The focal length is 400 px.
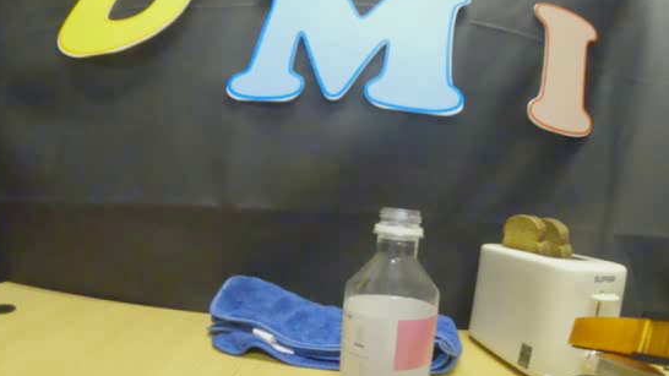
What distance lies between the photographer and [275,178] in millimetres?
618

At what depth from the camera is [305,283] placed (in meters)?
0.606

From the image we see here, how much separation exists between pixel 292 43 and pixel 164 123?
0.862 ft

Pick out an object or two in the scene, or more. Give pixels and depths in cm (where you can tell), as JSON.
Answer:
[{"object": "pale lid", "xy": [629, 371]}, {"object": "white toaster", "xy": [547, 308], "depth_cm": 38.9}, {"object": "clear water bottle", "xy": [387, 350]}, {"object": "folded blue towel", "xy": [302, 326], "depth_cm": 51.9}]

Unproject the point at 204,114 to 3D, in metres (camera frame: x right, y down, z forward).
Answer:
(-0.225, -0.148, 0.637)

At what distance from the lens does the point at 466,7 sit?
62.7 cm

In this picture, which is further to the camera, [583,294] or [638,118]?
[638,118]

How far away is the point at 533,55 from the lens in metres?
0.609

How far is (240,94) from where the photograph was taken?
2.090 ft

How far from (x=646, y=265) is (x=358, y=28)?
712 millimetres

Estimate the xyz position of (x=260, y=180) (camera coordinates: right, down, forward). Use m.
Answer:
(-0.118, -0.016, 0.619)

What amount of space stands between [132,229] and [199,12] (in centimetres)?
46.7

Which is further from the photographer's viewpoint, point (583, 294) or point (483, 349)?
point (483, 349)

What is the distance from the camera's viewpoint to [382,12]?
63.5 centimetres

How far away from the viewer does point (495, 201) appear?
0.591 meters

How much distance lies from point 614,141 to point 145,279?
0.898 metres

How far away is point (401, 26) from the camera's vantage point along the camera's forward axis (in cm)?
62.7
